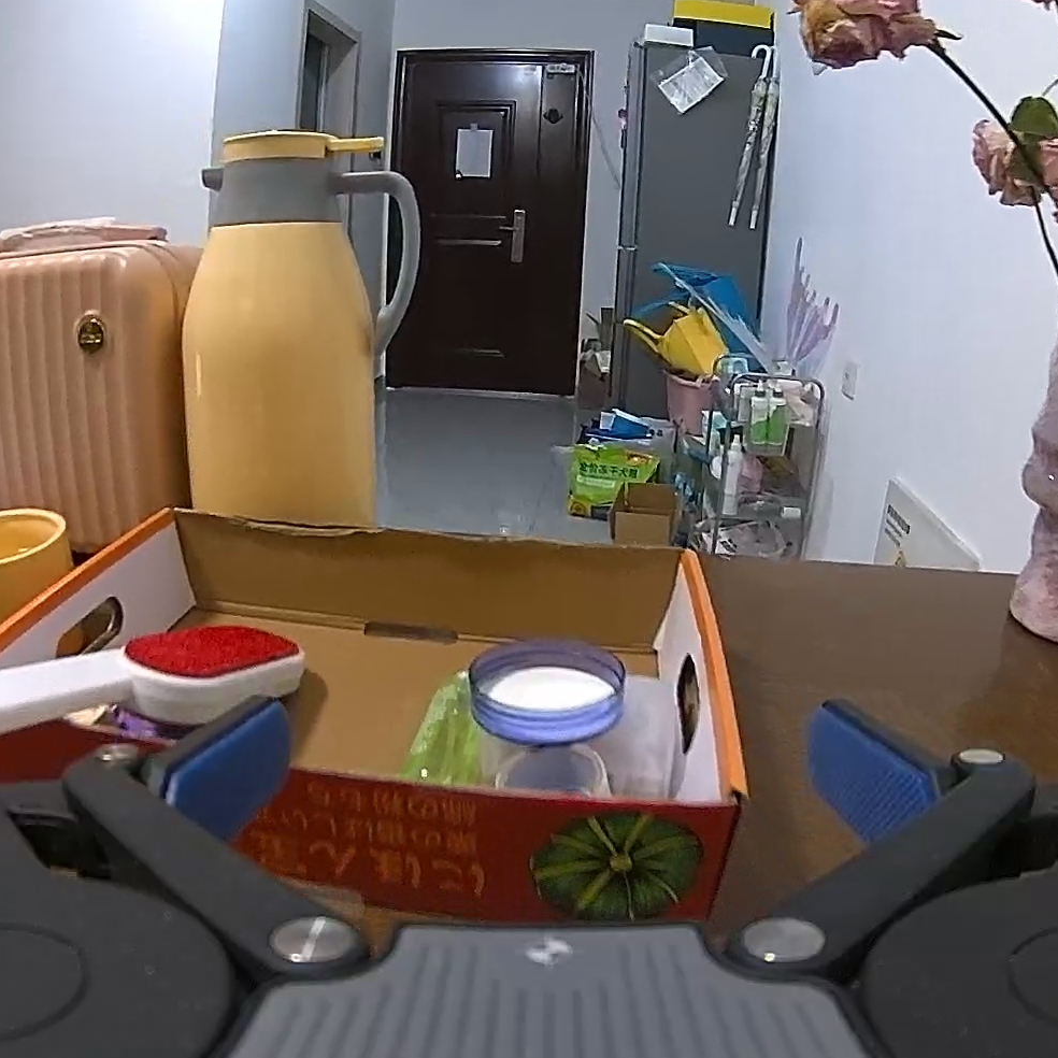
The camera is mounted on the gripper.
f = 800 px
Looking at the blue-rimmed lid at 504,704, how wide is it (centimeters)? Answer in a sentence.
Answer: To fit around the blue-rimmed lid at 504,704, the fingers should spread 6.3 cm.
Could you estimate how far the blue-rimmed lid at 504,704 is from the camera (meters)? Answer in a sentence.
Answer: The depth of the blue-rimmed lid at 504,704 is 0.318 m.
